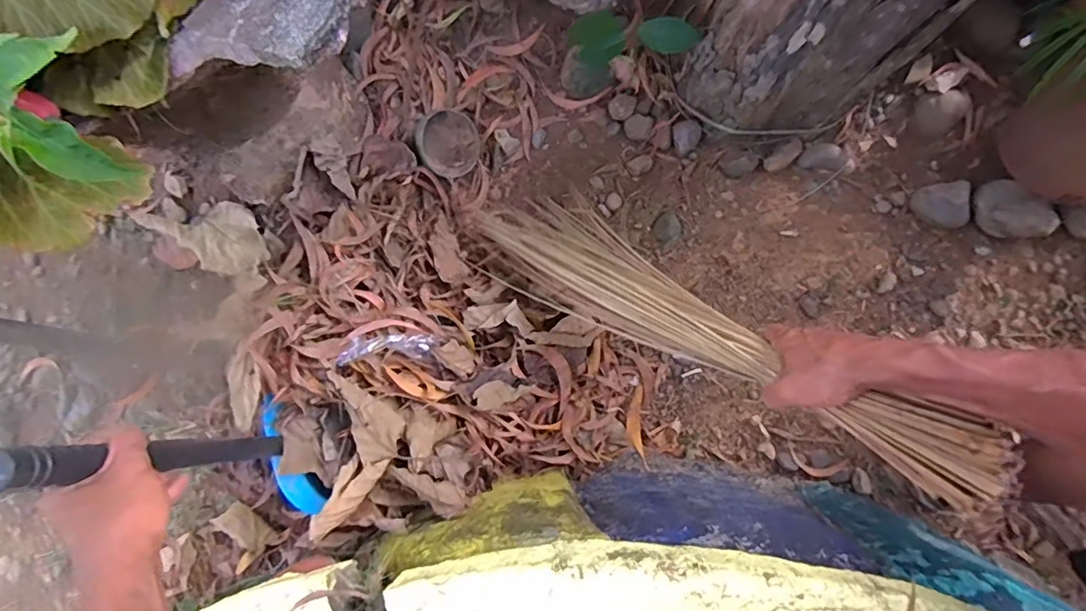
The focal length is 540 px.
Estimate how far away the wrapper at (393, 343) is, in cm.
81.3
